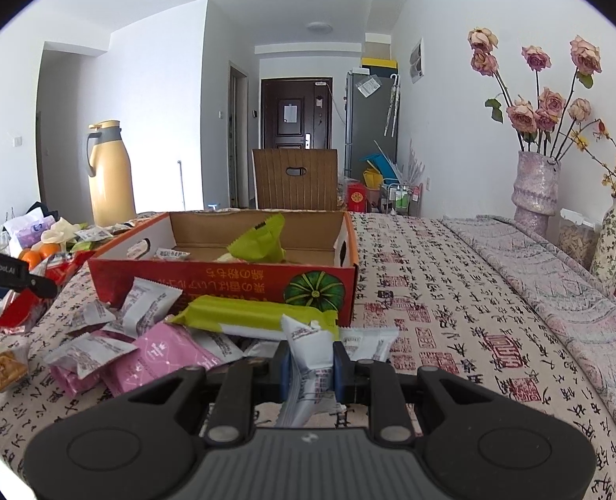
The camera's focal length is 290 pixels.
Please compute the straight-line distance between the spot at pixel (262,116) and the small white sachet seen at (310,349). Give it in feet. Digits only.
17
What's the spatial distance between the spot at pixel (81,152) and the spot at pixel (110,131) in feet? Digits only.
11
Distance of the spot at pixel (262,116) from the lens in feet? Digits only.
15
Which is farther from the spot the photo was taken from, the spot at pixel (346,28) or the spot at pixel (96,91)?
spot at pixel (346,28)
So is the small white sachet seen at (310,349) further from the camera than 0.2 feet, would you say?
yes
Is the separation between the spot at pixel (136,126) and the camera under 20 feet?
yes
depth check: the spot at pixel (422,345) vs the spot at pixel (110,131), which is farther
spot at pixel (110,131)
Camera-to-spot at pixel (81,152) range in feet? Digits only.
9
